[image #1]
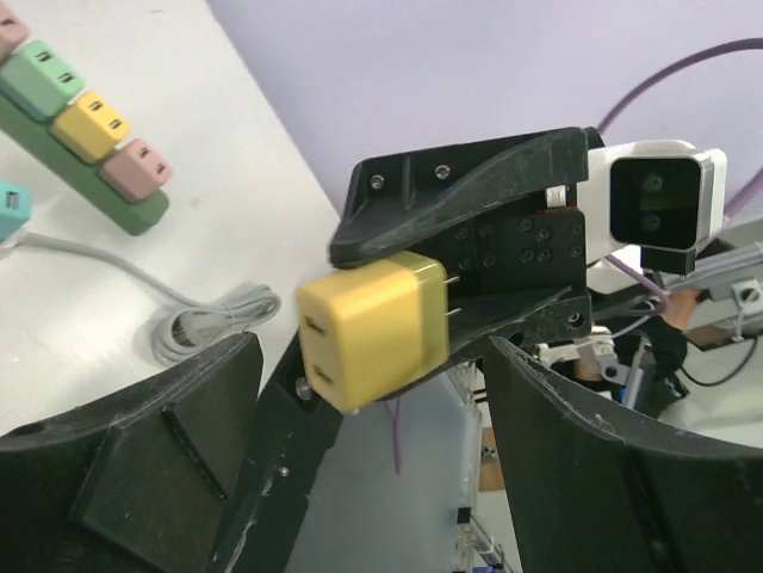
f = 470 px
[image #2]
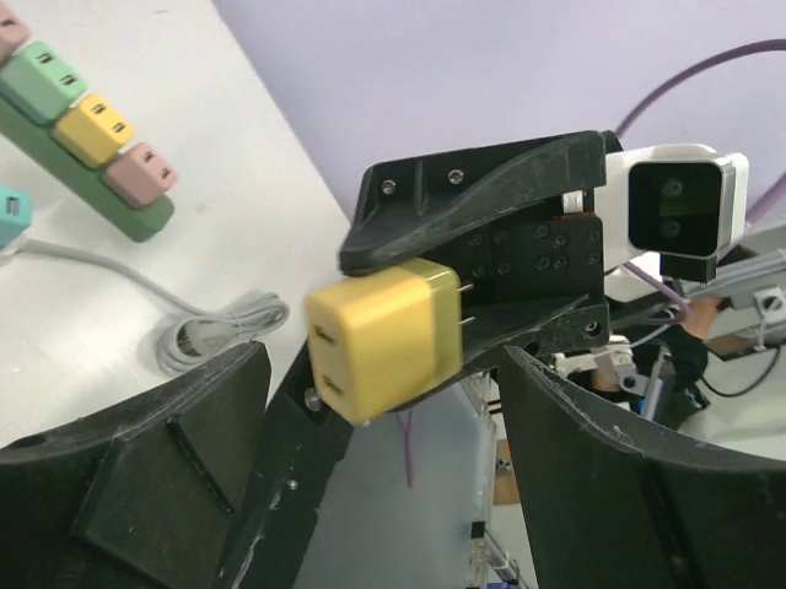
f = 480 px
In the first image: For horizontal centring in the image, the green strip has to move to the right.
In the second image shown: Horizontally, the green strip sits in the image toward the left.
